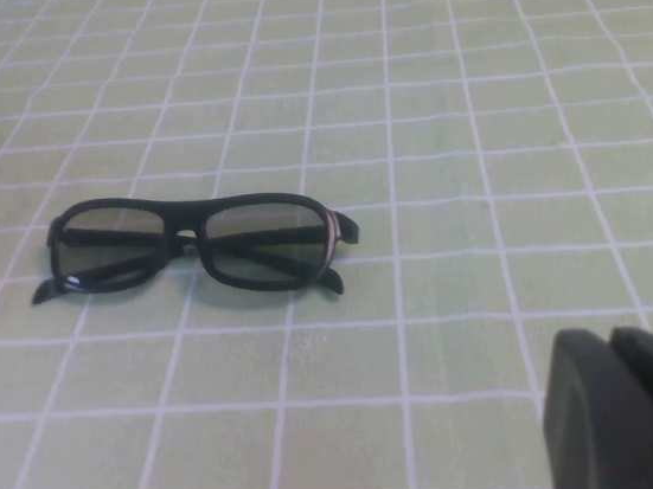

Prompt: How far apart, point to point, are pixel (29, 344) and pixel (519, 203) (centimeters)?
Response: 25.1

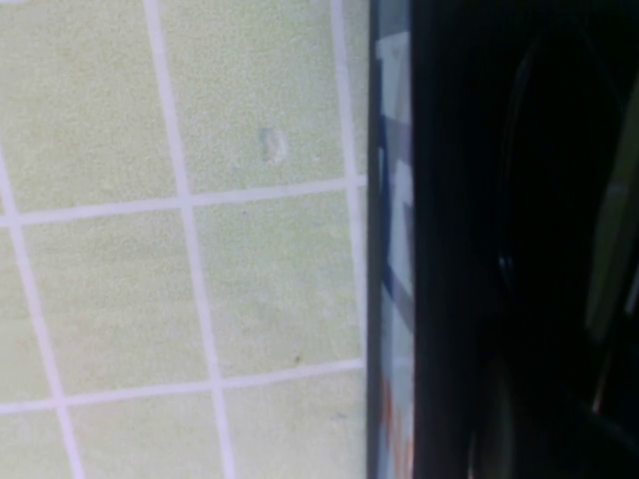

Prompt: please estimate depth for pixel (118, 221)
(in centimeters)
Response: 14.1

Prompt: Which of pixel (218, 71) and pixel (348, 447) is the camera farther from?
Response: pixel (348, 447)

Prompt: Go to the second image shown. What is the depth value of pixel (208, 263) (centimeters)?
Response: 14.5

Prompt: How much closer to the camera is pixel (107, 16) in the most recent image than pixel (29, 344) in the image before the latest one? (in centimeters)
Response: 20.7

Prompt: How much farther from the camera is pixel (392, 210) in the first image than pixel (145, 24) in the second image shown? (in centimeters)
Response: 25.3

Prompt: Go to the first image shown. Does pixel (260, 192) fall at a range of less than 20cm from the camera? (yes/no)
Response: no

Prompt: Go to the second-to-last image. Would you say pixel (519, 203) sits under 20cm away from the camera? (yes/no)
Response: no

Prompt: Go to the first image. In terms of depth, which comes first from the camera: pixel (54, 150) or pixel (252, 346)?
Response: pixel (252, 346)

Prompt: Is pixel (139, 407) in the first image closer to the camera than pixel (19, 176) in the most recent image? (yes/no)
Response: no

